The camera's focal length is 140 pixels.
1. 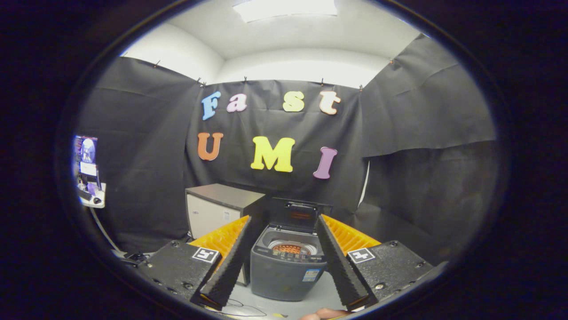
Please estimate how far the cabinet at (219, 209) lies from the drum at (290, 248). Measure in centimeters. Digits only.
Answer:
49.4
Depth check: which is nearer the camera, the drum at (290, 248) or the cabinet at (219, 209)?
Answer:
cabinet
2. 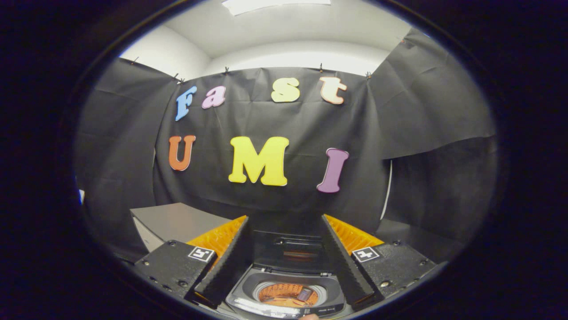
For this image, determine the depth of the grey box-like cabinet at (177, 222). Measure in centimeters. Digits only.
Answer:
32.9
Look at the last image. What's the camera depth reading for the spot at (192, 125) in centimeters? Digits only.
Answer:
85.5
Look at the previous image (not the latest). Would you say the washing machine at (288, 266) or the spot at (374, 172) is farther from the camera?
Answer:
spot at (374, 172)
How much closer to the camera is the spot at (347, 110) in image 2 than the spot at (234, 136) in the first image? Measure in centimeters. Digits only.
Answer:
39.0
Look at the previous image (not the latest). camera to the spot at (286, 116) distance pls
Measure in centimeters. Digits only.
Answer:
117.5
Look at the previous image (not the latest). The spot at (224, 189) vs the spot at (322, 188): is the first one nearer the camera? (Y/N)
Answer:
Y
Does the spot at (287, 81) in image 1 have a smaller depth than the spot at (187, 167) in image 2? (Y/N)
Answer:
N
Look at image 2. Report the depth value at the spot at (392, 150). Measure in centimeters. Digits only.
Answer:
60.7
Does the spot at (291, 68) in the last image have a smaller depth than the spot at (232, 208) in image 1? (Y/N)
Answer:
N
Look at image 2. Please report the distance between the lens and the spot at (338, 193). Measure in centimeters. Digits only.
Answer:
76.8
